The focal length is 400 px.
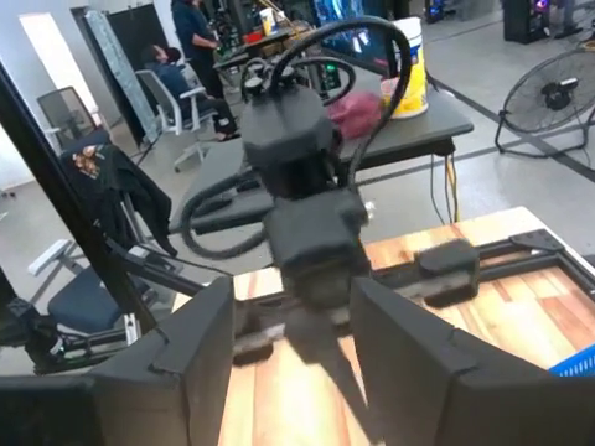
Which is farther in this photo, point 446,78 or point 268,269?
point 446,78

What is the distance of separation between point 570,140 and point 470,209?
0.964 metres

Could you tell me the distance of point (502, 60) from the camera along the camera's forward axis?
14.817 feet

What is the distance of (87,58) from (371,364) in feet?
19.078

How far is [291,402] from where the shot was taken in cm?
60.8

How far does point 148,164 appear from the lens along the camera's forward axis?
447.5 cm

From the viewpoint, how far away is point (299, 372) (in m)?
0.650

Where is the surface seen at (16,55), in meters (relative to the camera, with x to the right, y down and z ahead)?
(-3.399, -2.041, 4.511)

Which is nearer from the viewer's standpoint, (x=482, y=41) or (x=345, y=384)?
(x=345, y=384)

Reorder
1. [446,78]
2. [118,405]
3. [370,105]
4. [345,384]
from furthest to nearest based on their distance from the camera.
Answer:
[446,78] → [370,105] → [345,384] → [118,405]

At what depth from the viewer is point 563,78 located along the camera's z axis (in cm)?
256.7

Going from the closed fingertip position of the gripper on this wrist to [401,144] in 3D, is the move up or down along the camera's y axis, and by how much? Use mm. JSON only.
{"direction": "up", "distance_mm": 197}

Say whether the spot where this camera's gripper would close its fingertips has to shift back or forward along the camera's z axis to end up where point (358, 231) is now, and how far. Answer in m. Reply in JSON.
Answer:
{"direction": "forward", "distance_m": 0.135}

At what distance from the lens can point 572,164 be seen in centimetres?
256.5

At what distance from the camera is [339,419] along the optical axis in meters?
0.566

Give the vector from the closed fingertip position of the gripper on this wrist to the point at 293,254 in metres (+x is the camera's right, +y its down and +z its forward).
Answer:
(-0.002, -0.001, 0.130)

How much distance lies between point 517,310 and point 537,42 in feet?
16.836

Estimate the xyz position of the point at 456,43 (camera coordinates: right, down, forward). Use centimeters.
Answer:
(209.0, -237.3, 553.8)

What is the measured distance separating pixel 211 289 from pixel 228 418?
59.7 centimetres

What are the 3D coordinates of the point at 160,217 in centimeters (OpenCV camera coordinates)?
(-61.8, -2.5, 175.2)

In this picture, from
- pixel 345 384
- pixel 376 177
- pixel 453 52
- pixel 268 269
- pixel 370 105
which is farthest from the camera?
pixel 453 52

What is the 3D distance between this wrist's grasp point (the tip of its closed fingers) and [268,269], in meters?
0.792

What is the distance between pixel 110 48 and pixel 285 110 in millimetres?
5080

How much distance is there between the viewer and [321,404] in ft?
1.946

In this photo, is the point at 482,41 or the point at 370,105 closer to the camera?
the point at 370,105

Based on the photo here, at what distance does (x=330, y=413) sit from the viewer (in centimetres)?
57.9

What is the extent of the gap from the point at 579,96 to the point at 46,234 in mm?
4393
